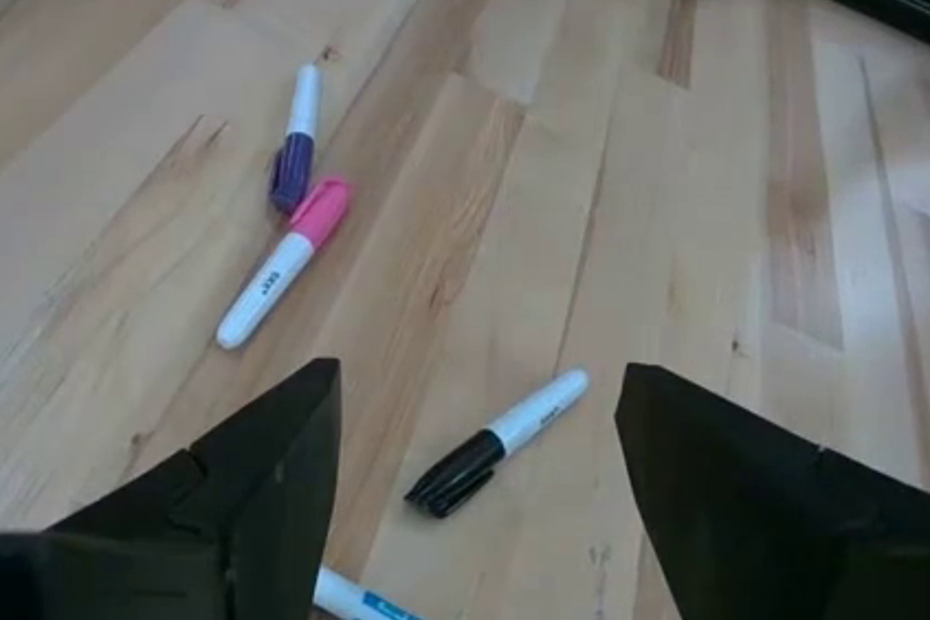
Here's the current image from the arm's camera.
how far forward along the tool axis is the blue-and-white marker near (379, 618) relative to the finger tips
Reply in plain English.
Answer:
I'd say 5.7 cm.
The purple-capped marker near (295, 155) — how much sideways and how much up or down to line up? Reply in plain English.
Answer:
Shift 6.2 cm left and 0.0 cm up.
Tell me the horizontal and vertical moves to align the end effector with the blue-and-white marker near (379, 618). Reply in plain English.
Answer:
The move is 2.2 cm left and 10.4 cm down.
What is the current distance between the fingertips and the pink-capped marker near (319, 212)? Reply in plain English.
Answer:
roughly 17.7 cm
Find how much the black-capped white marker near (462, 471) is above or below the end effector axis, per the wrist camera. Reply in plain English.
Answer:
Should be 8.4 cm down.
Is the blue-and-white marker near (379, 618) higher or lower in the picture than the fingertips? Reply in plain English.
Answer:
In the picture, the blue-and-white marker near (379, 618) appears lower than the fingertips.
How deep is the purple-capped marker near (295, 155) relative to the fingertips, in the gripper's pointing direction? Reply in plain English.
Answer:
About 19.3 cm, forward only.
